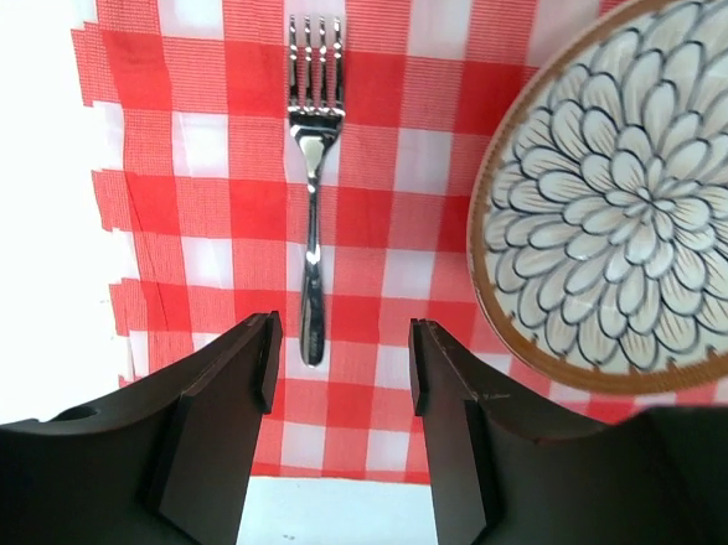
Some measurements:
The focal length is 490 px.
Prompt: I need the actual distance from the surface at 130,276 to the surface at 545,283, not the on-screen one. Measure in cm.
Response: 22.8 cm

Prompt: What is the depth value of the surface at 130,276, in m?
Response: 0.268 m

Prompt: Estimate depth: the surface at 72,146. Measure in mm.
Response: 239 mm

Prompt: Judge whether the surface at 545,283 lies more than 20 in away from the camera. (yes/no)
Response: no

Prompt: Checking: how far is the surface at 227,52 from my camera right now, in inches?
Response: 8.6 in

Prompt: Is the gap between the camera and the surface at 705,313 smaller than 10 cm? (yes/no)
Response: no

